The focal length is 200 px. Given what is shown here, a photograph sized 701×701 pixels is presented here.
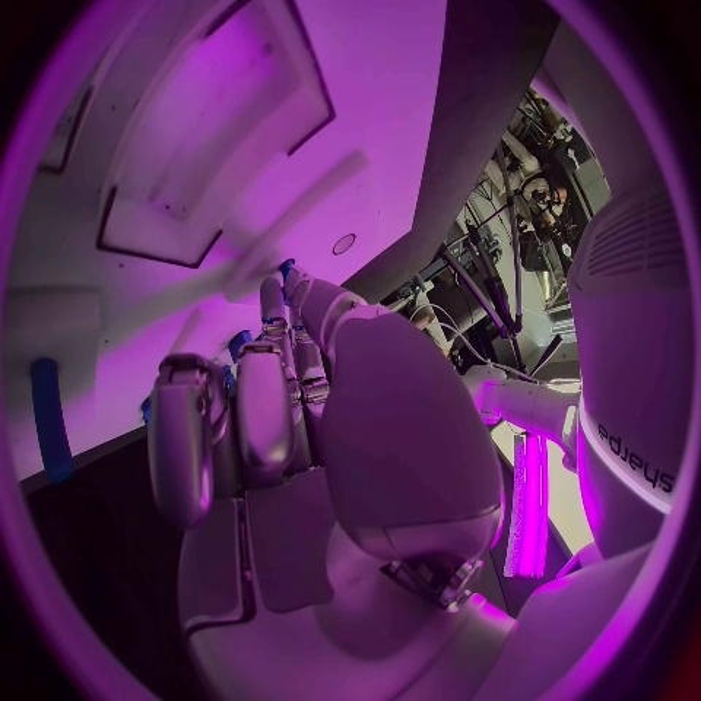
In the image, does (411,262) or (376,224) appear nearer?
(376,224)

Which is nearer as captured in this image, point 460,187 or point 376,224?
point 376,224

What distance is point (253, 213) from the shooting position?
82mm

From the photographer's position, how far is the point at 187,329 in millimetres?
116

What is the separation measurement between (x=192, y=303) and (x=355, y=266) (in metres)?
0.17

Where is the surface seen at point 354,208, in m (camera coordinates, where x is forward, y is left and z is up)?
(0.122, -0.007, 0.078)

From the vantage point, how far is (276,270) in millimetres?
128

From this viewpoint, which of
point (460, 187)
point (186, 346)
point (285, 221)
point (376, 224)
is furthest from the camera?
point (460, 187)

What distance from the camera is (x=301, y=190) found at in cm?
8.7

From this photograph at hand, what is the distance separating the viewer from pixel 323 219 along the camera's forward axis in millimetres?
112

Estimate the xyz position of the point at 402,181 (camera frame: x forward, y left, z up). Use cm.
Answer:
(12.9, -4.5, 10.5)

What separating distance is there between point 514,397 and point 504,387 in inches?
1.29

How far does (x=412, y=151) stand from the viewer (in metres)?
0.10

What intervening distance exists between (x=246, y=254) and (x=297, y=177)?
0.05 metres

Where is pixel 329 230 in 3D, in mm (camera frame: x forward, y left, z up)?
(126, 11, 66)

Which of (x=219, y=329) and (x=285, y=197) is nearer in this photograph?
(x=285, y=197)

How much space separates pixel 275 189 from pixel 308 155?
2.0 centimetres

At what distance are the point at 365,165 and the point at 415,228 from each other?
17.8 centimetres

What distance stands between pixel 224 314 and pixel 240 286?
3.1cm

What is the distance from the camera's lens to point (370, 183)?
11.0 centimetres

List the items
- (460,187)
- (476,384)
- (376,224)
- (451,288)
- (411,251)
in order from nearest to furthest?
(376,224) → (460,187) → (411,251) → (476,384) → (451,288)

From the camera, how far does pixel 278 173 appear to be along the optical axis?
71 mm

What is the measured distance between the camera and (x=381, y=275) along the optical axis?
359mm
